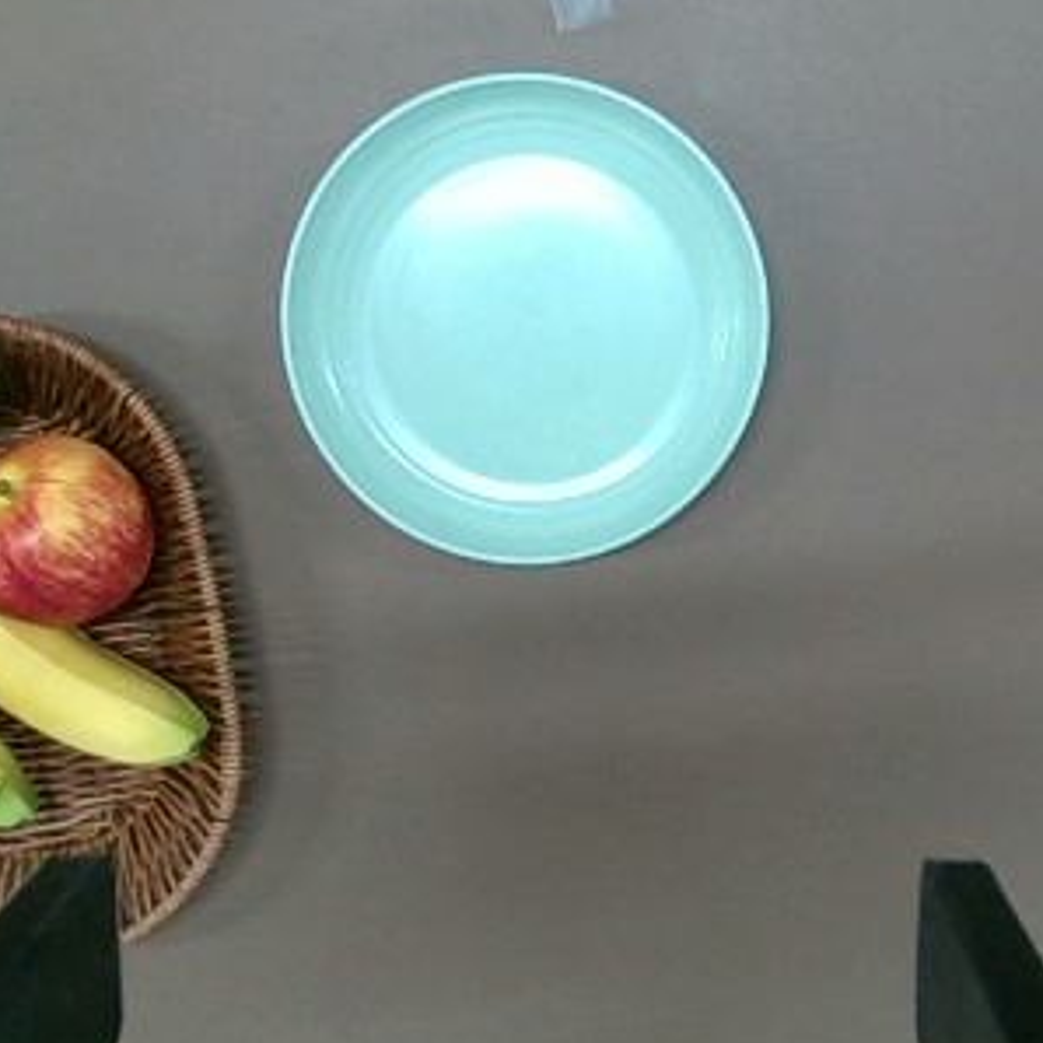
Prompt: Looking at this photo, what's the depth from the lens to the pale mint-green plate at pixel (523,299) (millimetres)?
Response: 565mm

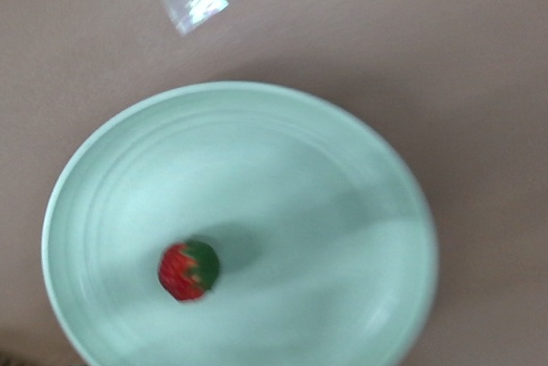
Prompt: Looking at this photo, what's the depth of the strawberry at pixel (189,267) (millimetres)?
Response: 203mm

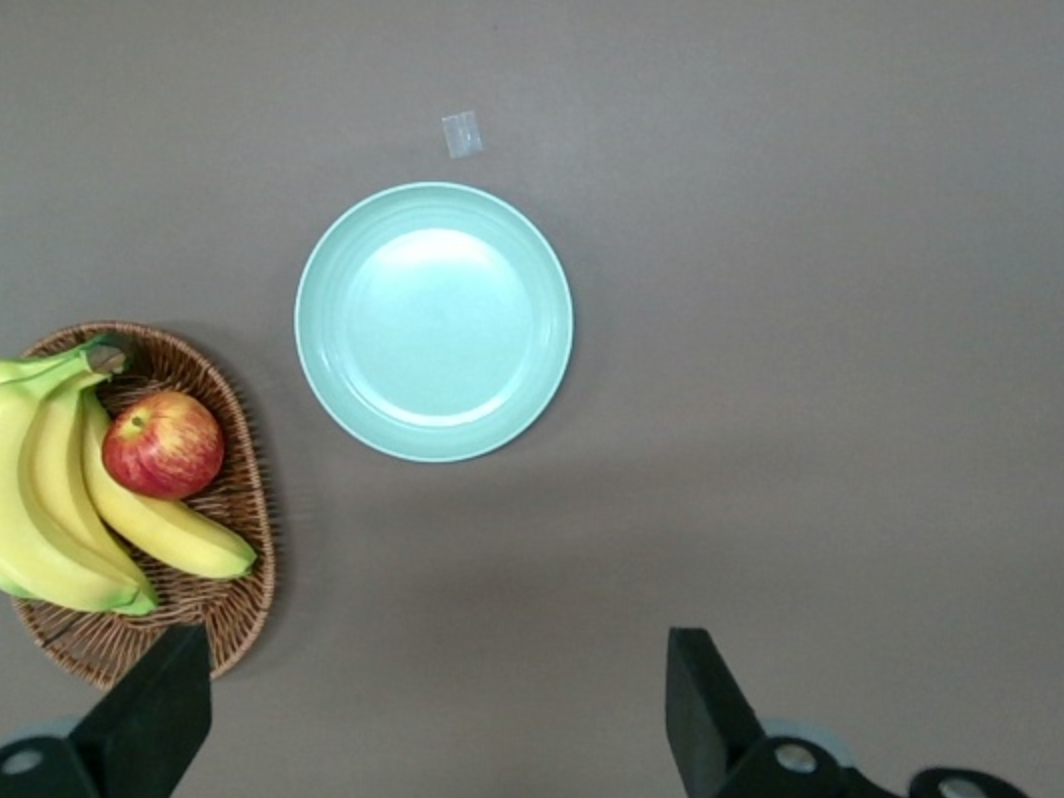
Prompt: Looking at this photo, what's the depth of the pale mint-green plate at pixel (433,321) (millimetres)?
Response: 567mm

